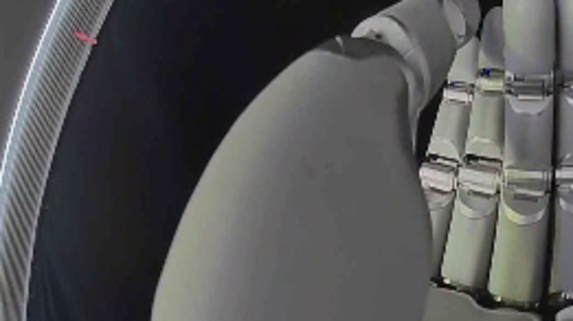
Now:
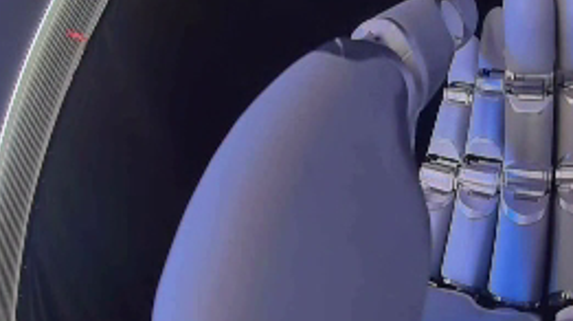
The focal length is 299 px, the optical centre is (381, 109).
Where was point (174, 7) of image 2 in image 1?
[179, 5]
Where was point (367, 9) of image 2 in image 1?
[370, 6]
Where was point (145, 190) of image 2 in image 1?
[153, 187]
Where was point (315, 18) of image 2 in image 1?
[320, 12]
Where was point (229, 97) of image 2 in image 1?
[236, 93]
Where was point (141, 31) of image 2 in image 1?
[147, 30]
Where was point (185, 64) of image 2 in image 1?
[191, 61]
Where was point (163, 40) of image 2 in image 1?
[169, 38]
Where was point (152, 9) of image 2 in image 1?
[157, 8]
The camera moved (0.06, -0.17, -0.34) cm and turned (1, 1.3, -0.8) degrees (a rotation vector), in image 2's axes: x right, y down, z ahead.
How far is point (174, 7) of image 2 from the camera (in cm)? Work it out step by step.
Match in image 1: (179, 5)
Lens distortion: too large to triangulate
Depth by eye ≈ 78.8 cm
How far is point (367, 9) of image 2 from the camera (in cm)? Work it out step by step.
Match in image 1: (370, 6)
Lens distortion: too large to triangulate
Depth by eye ≈ 71.3 cm
